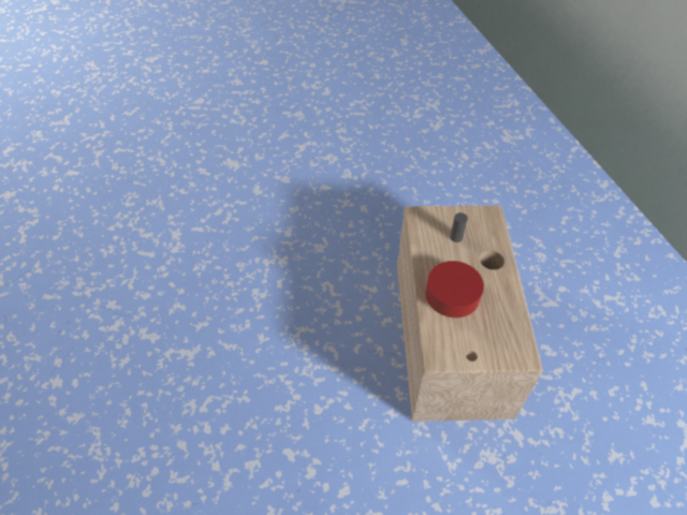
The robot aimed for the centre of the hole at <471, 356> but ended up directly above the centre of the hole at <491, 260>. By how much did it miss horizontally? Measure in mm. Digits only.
66

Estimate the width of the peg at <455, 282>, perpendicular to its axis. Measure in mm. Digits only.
30

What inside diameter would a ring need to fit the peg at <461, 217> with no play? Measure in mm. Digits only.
8

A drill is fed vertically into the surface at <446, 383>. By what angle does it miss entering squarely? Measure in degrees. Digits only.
90

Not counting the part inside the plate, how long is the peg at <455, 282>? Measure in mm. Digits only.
12

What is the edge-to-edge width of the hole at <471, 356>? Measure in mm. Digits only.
6

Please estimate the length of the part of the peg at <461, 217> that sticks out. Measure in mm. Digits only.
18

